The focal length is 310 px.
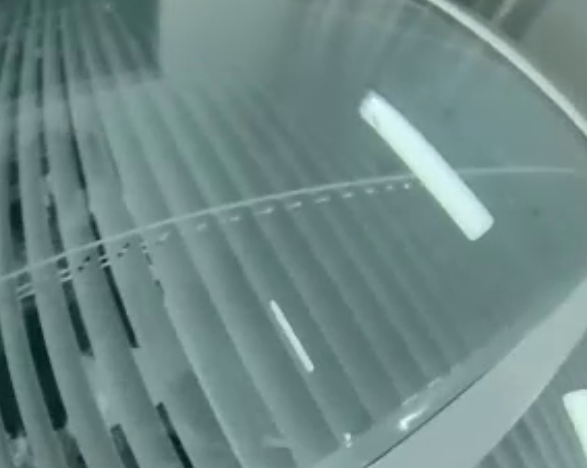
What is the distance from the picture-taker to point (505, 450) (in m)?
0.164

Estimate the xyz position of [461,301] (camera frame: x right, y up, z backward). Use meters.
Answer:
(0.127, -0.044, -0.215)

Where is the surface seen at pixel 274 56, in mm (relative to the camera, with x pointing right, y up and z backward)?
(-26, 243, -435)

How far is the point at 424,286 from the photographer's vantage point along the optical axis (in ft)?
0.706

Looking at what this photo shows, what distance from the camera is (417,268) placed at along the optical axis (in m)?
0.226

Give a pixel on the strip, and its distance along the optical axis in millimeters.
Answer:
(517, 357), 156 millimeters

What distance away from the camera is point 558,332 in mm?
181

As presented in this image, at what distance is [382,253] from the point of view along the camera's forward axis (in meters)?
0.226

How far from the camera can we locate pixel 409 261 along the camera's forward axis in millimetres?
228

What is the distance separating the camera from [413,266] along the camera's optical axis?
0.743 ft

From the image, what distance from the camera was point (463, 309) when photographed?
209 millimetres

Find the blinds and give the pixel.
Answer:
(63, 336)
